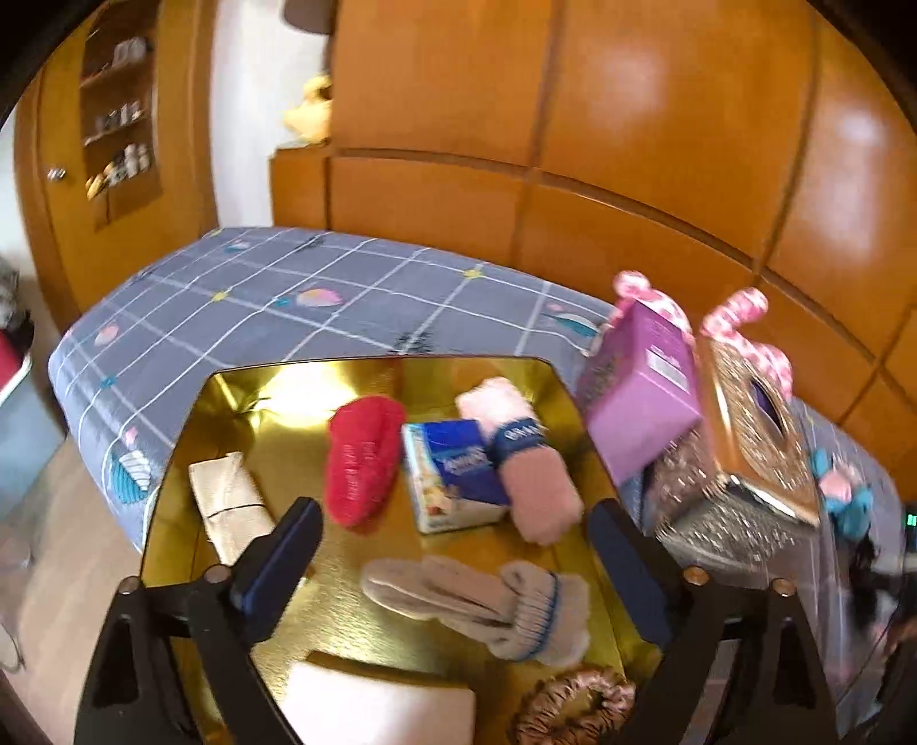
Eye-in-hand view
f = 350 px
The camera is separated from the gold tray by 26.7 cm.
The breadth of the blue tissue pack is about 5.3 cm.
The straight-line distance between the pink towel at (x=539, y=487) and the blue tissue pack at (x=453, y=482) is 5.1 cm.
